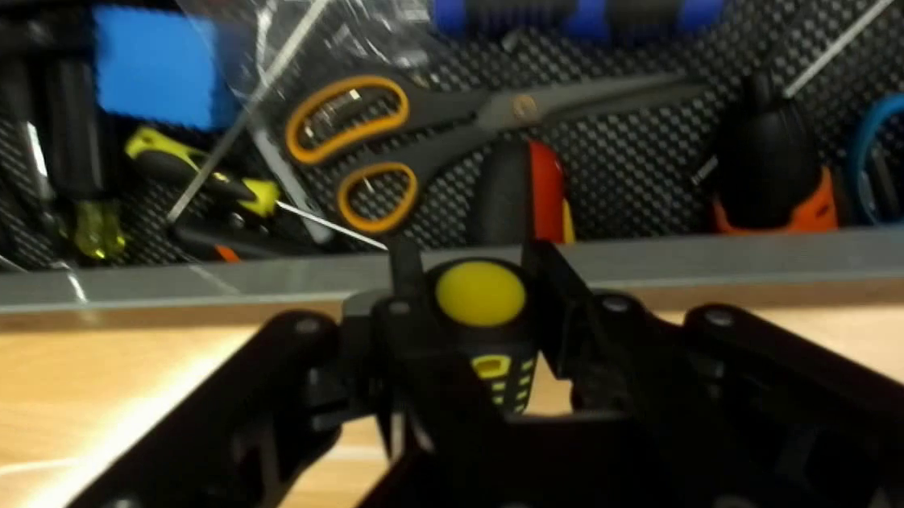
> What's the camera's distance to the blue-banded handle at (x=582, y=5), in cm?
Approx. 26.9cm.
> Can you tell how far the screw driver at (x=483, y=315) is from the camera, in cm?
Approx. 14.1cm.
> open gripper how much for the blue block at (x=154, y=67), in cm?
Approx. 6.5cm.
